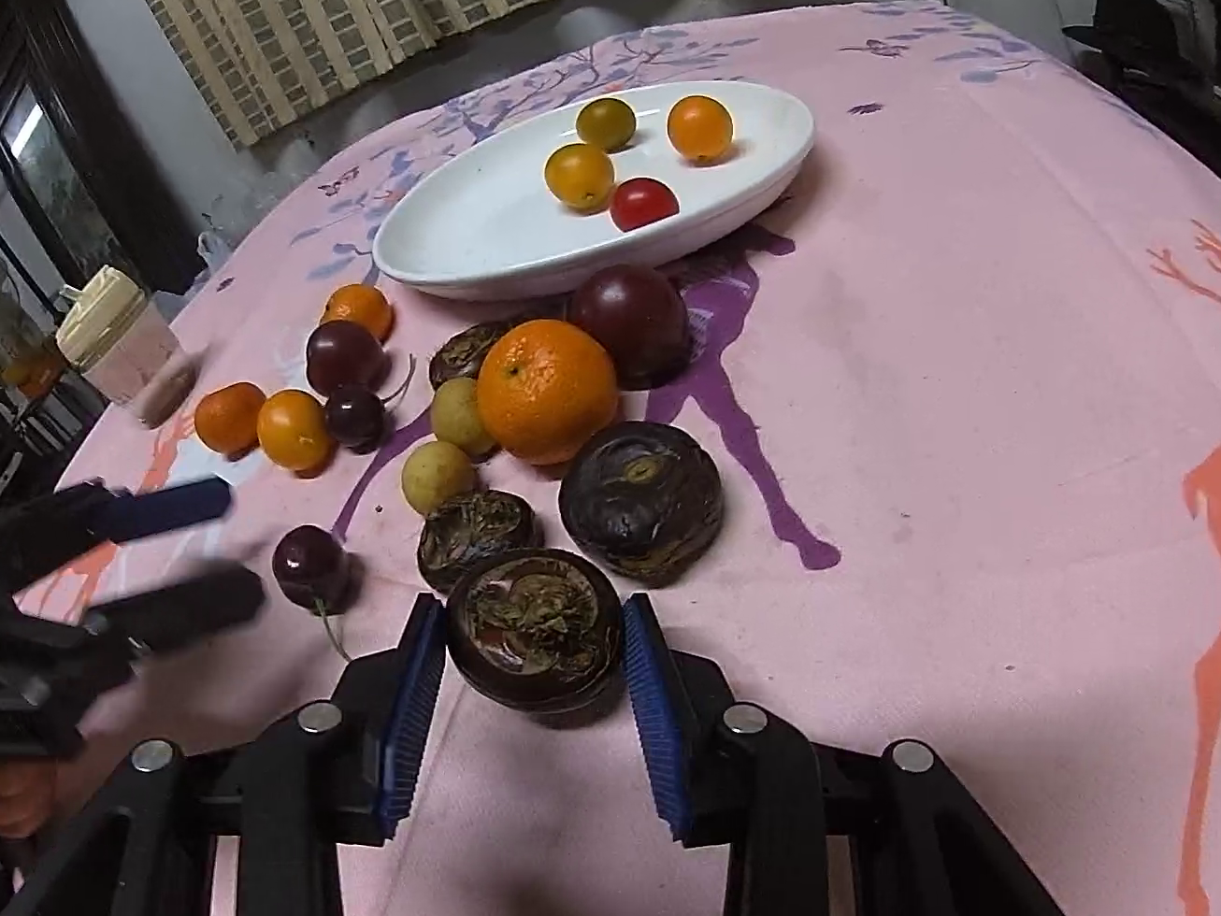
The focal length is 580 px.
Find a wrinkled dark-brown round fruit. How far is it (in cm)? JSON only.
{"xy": [642, 492], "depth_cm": 14.0}
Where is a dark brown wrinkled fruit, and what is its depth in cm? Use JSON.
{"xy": [476, 526], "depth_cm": 16.1}
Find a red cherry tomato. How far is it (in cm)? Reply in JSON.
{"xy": [642, 201], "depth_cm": 22.6}
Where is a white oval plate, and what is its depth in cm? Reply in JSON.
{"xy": [481, 231], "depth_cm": 32.8}
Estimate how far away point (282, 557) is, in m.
0.172
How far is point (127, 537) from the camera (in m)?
0.179
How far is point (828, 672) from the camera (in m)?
0.109
